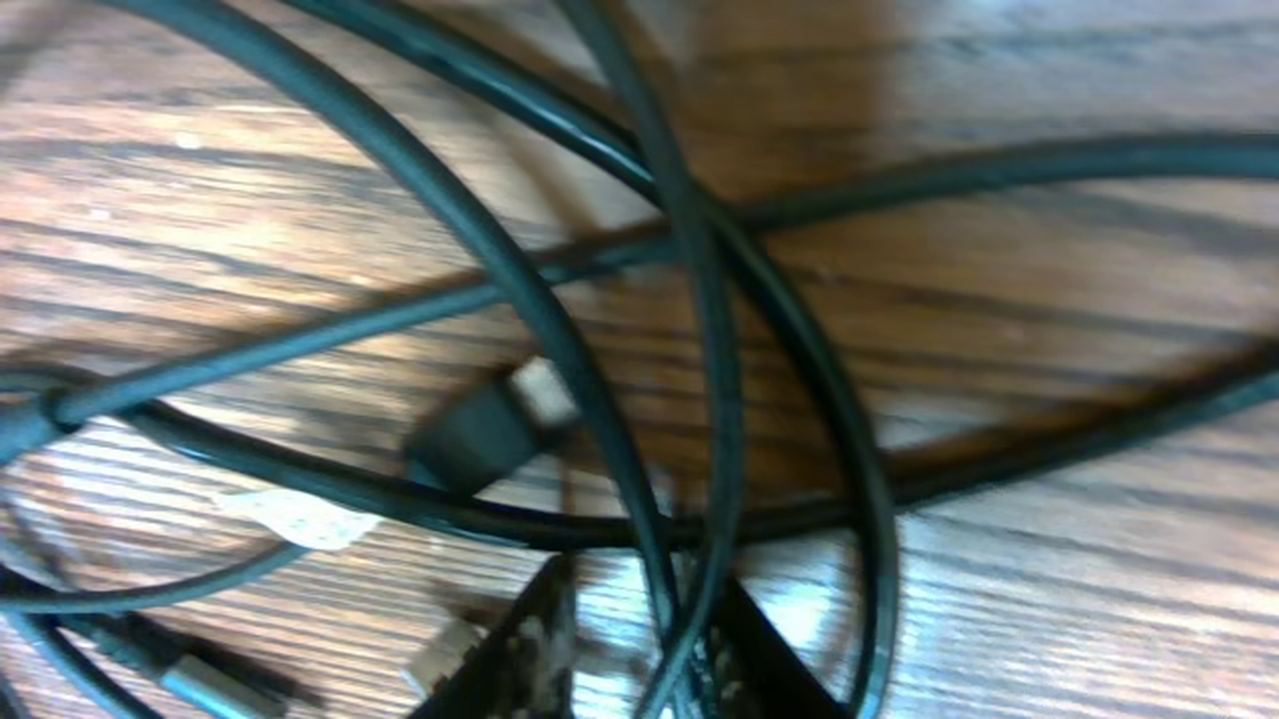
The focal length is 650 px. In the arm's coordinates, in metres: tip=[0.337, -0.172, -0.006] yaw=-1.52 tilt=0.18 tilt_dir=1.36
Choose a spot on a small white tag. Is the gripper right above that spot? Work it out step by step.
Small white tag: pixel (304, 518)
Spot straight below the gripper: (637, 582)
Gap right in the picture ≈ -0.045 m
Gap up in the picture ≈ 0.011 m
Picture right, in the arm's axes = (cos(yaw), sin(yaw)) = (cos(-1.52), sin(-1.52)) = (0.051, -0.999)
Picture up, in the arm's axes = (-sin(yaw), cos(yaw)) = (0.999, 0.051)
Move = gap right · picture right + gap up · picture up = -0.045 · (0.051, -0.999) + 0.011 · (0.999, 0.051) = (0.009, 0.046) m
Target = tip + move = (0.337, -0.172) + (0.009, 0.046) = (0.346, -0.126) m
Length of the move = √(0.009² + 0.046²) = 0.047 m
Lined up (within 0.02 m)? 0.047 ≥ 0.02, so no
